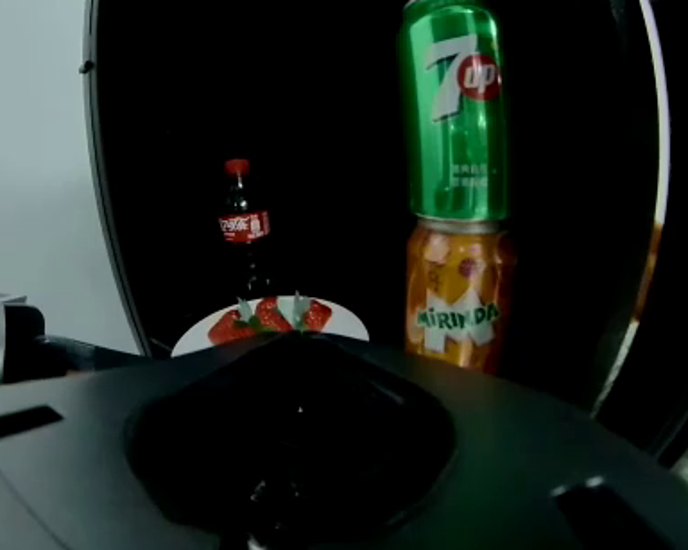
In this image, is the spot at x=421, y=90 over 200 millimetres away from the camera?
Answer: no
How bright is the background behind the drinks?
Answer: Very dark, almost black.
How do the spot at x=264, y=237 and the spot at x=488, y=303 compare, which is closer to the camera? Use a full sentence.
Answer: Comparing how far the spot at x=264, y=237 and the spot at x=488, y=303 are from the camera, the nearer is the spot at x=488, y=303.
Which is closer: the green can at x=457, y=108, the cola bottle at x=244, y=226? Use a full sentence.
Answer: Of the cola bottle at x=244, y=226 and the green can at x=457, y=108, the one nearer the lens is the green can.
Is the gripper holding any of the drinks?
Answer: No, the gripper isn't holding any of the drinks.
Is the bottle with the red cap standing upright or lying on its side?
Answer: The bottle is standing upright.
